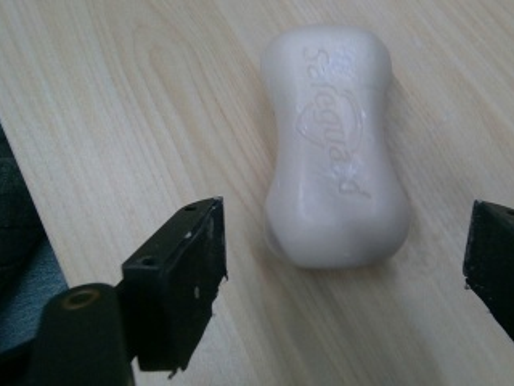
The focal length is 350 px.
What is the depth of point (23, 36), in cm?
15.9
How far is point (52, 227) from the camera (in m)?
0.141
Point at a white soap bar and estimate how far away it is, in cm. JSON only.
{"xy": [336, 148], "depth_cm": 11.8}
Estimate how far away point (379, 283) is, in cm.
14.0
